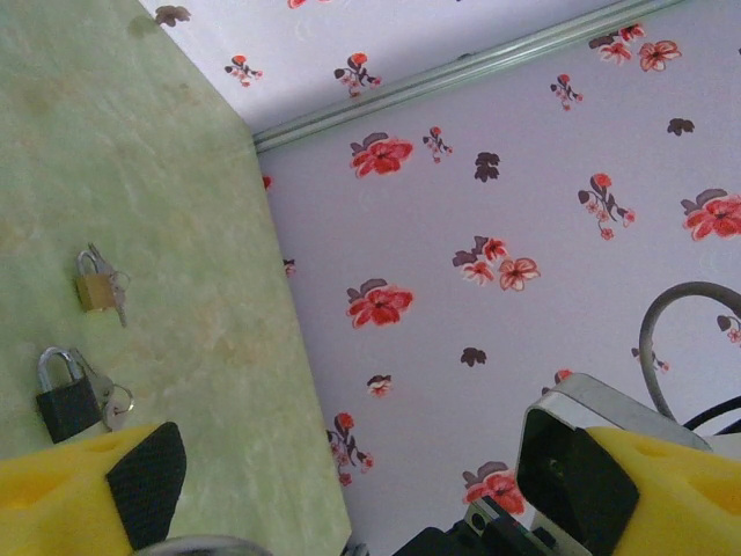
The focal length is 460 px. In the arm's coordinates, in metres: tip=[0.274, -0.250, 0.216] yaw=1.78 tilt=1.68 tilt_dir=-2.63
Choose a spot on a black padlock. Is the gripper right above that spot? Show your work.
Black padlock: at (67, 401)
Going straight down, the gripper lands: left of the picture
Offset right in the picture: about 0.004 m
Offset up in the picture: about 0.141 m
Picture right, in the arm's axes = (cos(yaw), sin(yaw)) = (cos(1.78), sin(1.78)) = (-0.208, 0.978)
Picture up, in the arm's axes = (-sin(yaw), cos(yaw)) = (-0.978, -0.208)
Move = offset right * picture right + offset up * picture up = 0.004 * (-0.208, 0.978) + 0.141 * (-0.978, -0.208) = (-0.139, -0.025) m
New position = tip + move = (0.274, -0.250) + (-0.139, -0.025) = (0.135, -0.275) m
Distance to move = sqrt((-0.139)^2 + (-0.025)^2) = 0.141 m
Lined up (within 0.02 m)? 0.141 >= 0.02, so no
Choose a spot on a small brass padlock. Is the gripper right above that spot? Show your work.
Small brass padlock: at (97, 286)
Going straight down, the gripper lands: left of the picture
Offset right in the picture: about -0.050 m (measured in the arm's xy plane; from this camera angle, the point appears right of the landing spot)
Offset up in the picture: about 0.209 m
Picture right, in the arm's axes = (cos(yaw), sin(yaw)) = (cos(1.78), sin(1.78)) = (-0.208, 0.978)
Picture up, in the arm's axes = (-sin(yaw), cos(yaw)) = (-0.978, -0.208)
Move = offset right * picture right + offset up * picture up = -0.050 * (-0.208, 0.978) + 0.209 * (-0.978, -0.208) = (-0.194, -0.092) m
New position = tip + move = (0.274, -0.250) + (-0.194, -0.092) = (0.080, -0.342) m
Distance to move = sqrt((-0.194)^2 + (-0.092)^2) = 0.215 m
Lined up (within 0.02 m)? 0.215 >= 0.02, so no
